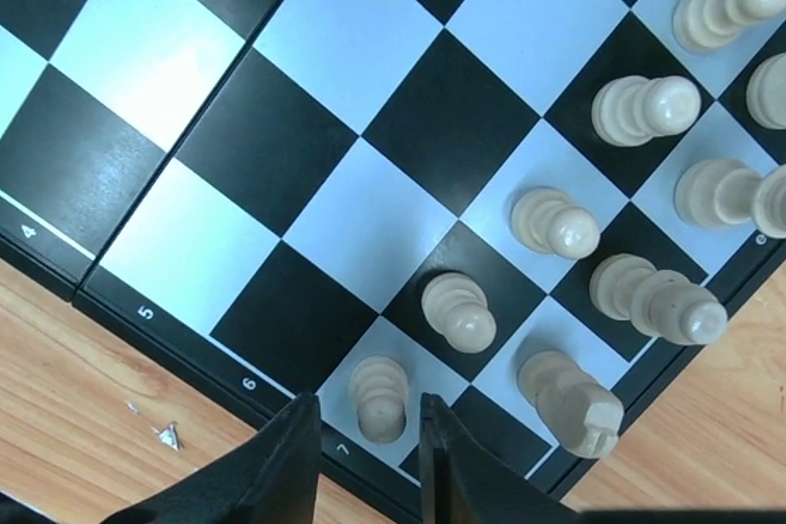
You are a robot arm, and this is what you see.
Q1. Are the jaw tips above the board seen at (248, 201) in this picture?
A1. No.

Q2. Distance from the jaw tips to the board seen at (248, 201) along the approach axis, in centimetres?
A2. 3.7 centimetres.

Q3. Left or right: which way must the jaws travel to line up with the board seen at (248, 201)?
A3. Left.

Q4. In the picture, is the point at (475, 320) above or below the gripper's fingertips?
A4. Above.

